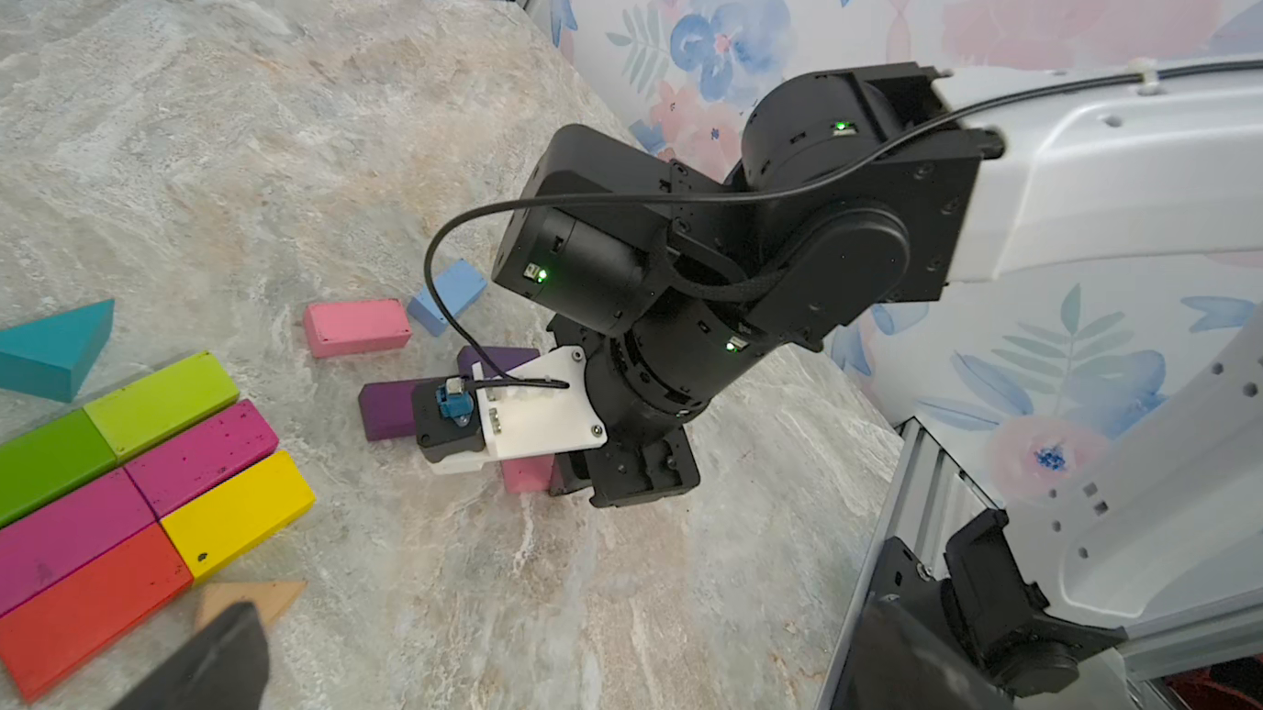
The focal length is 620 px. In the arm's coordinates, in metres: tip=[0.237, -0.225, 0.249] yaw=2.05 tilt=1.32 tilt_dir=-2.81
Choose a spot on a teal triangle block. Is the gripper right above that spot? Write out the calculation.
Teal triangle block: at (38, 350)
Where the gripper would land: below the picture
Gap right in the picture ~ -0.150 m
Gap up in the picture ~ 0.142 m
Picture right, in the arm's axes = (cos(yaw), sin(yaw)) = (cos(2.05), sin(2.05)) = (-0.461, 0.887)
Picture up, in the arm's axes = (-sin(yaw), cos(yaw)) = (-0.887, -0.461)
Move = gap right * picture right + gap up * picture up = -0.150 * (-0.461, 0.887) + 0.142 * (-0.887, -0.461) = (-0.057, -0.199) m
New position = tip + move = (0.237, -0.225) + (-0.057, -0.199) = (0.180, -0.424) m
Length of the move = sqrt((-0.057)**2 + (-0.199)**2) = 0.207 m
Lined up (within 0.02 m)? 0.207 >= 0.02, so no
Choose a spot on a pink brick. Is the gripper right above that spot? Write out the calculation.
Pink brick: at (359, 327)
Where the gripper would land: below the picture
Gap right in the picture ~ -0.022 m
Gap up in the picture ~ 0.223 m
Picture right, in the arm's axes = (cos(yaw), sin(yaw)) = (cos(2.05), sin(2.05)) = (-0.461, 0.887)
Picture up, in the arm's axes = (-sin(yaw), cos(yaw)) = (-0.887, -0.461)
Move = gap right * picture right + gap up * picture up = -0.022 * (-0.461, 0.887) + 0.223 * (-0.887, -0.461) = (-0.188, -0.122) m
New position = tip + move = (0.237, -0.225) + (-0.188, -0.122) = (0.049, -0.347) m
Length of the move = sqrt((-0.188)**2 + (-0.122)**2) = 0.224 m
Lined up (within 0.02 m)? 0.224 >= 0.02, so no
